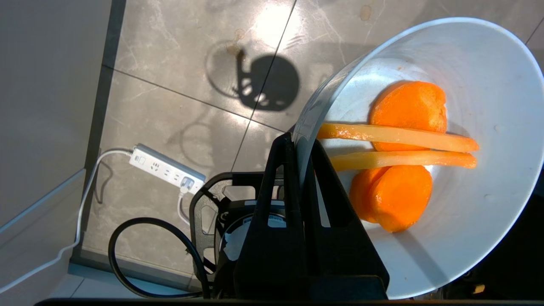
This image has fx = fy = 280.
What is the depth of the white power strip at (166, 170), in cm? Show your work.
Actual size ~ 6.2 cm
Edge pixels: (162, 179), (172, 159)
Size in the image = sqrt((172 - 162)**2 + (179 - 159)**2) = 22 px
Depth = focal length * actual size / size in the image = 280 * 6.2 / 22 = 78.9 cm
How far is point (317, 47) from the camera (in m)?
0.698
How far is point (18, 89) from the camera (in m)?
0.398
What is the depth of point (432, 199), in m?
0.232
